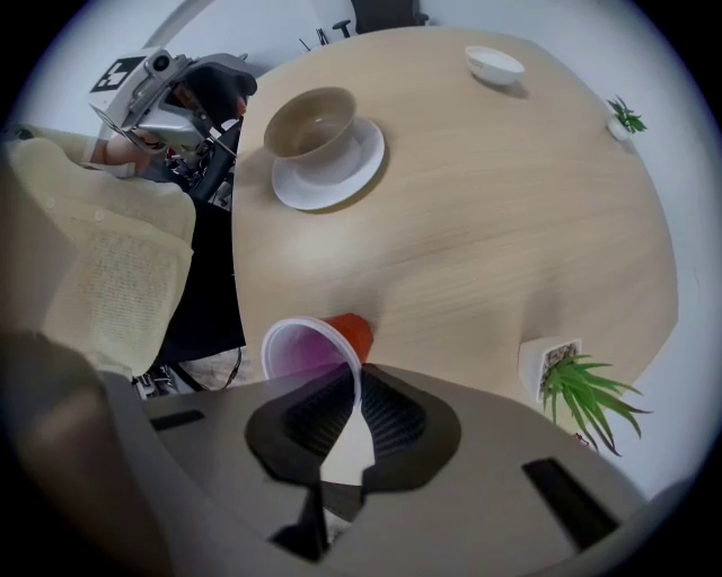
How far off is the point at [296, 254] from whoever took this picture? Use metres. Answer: 0.205 m
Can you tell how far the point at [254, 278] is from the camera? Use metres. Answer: 0.224 m
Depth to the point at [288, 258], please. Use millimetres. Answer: 208 mm
